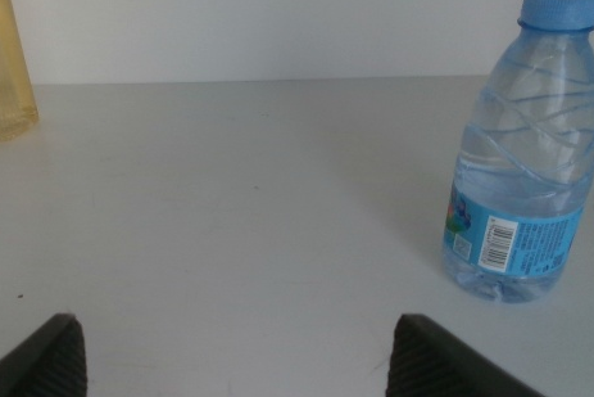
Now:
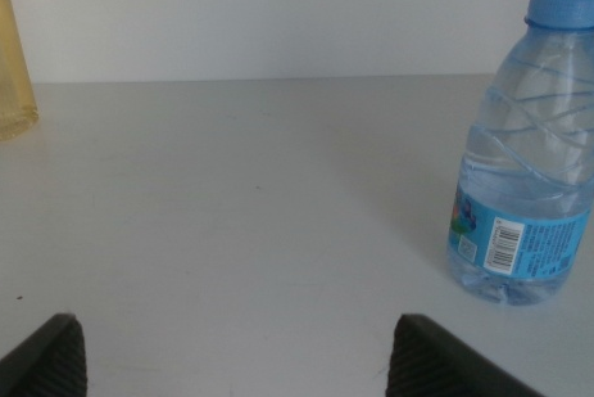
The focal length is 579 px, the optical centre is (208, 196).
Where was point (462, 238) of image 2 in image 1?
[457, 236]
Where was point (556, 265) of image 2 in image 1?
[549, 263]
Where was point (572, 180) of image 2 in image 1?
[565, 179]
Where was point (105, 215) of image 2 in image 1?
[105, 214]
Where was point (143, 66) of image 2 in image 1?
[142, 67]
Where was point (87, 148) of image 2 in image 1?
[87, 149]
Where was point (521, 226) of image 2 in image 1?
[515, 225]
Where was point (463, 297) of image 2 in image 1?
[459, 295]
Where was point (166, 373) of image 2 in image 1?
[165, 369]
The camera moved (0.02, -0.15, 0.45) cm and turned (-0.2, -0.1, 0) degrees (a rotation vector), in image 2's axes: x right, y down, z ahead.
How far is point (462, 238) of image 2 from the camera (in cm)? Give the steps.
Same point in image 1: (457, 236)
Lens distortion: small
With the camera's turn undone = (457, 236) rotated by (0.2, 0.1, 0) degrees = (458, 234)
Shift in x = 458 - 462 = -4 px, too small to triangulate
Depth ≈ 32.2 cm
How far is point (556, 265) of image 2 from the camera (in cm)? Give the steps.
Same point in image 1: (549, 263)
Lens distortion: small
With the camera's turn undone = (549, 263) rotated by (0.2, 0.1, 0) degrees = (550, 261)
Shift in x = 550 - 556 = -6 px, too small to triangulate
Depth ≈ 30.2 cm
